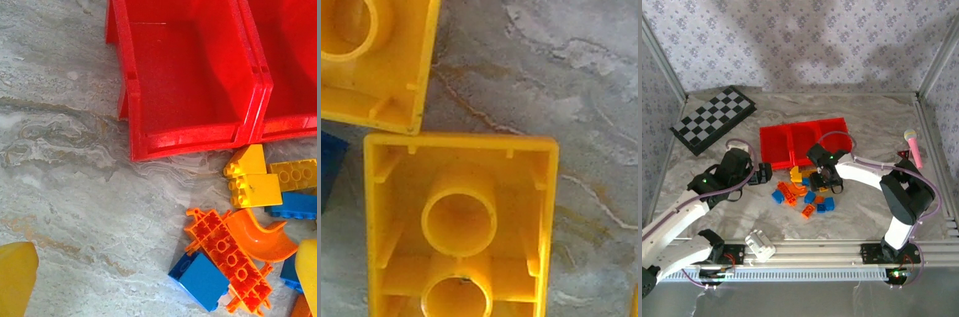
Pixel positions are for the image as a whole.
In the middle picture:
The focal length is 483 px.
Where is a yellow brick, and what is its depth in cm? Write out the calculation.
Position in the image: (458, 263)
Endpoints: (368, 278), (547, 278)
Span in pixels = 547 − 368 = 179 px
Real span ≈ 3.1 cm
Distance = focal length × real span / span in pixels = 483 × 3.1 / 179 = 8.4 cm
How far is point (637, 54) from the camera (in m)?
0.096
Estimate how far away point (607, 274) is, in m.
0.108
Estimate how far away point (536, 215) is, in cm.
8.9
